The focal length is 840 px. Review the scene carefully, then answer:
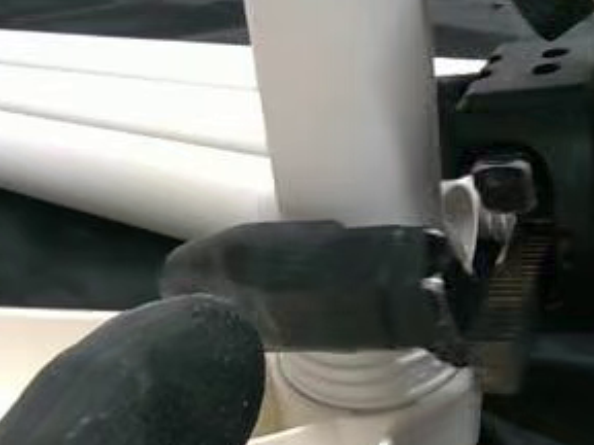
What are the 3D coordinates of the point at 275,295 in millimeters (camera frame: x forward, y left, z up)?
(173, 4, -15)

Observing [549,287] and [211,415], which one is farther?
[549,287]

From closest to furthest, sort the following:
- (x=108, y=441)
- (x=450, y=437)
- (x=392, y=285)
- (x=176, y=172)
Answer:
1. (x=108, y=441)
2. (x=392, y=285)
3. (x=450, y=437)
4. (x=176, y=172)

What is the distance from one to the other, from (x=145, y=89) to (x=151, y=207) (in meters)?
0.089

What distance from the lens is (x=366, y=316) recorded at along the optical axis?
0.537ft

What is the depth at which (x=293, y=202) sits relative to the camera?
7.51 inches

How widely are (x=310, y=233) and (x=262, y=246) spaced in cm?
1.1

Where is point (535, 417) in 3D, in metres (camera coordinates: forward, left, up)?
(0.225, -0.066, -0.054)

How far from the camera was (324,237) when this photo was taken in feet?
0.555

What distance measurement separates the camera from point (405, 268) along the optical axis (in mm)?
156

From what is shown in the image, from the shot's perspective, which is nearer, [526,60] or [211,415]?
[211,415]

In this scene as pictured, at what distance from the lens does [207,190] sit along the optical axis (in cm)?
32.0

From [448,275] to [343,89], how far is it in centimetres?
4.4

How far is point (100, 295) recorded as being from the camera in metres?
0.322

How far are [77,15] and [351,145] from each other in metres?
0.486

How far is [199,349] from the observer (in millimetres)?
86

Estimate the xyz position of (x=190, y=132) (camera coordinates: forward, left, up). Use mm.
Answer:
(368, 43, 37)

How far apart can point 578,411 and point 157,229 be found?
0.183m

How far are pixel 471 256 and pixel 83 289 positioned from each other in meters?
0.187

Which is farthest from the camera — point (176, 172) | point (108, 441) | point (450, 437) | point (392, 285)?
point (176, 172)

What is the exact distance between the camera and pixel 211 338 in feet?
0.294

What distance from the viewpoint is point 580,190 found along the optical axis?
17.0cm

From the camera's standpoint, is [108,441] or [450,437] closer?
[108,441]
